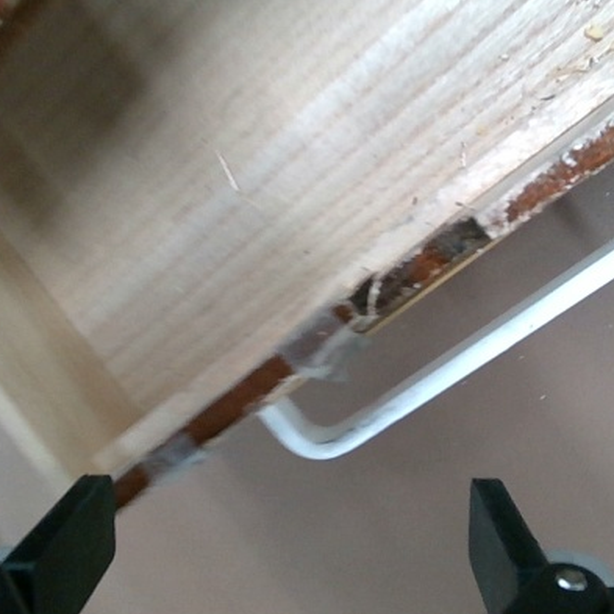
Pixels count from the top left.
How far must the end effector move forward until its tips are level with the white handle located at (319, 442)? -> Along the gripper's pointing direction, the white handle located at (319, 442) lies ahead of the fingertips by 2 inches.
